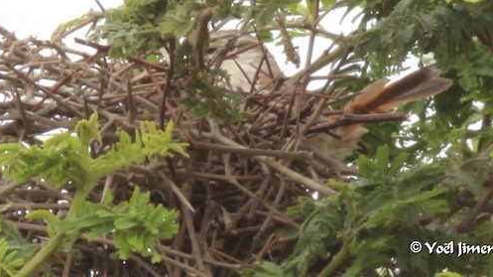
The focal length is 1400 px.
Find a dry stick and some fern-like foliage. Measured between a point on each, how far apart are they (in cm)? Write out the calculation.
Dry stick: pixel (277, 166), depth ≈ 80.1 cm
Fern-like foliage: pixel (78, 157), depth ≈ 69.4 cm
Gap across the image ≈ 10.2 cm
Depth gap = 80.1 - 69.4 = 10.7 cm
Straight-line distance = √(gap across the image² + depth gap²) = √(10.2² + 10.7²) = 14.8 cm
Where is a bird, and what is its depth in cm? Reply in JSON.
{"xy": [368, 101], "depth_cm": 85.8}
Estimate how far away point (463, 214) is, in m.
0.76
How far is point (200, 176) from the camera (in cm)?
81.8
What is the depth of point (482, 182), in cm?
73.3
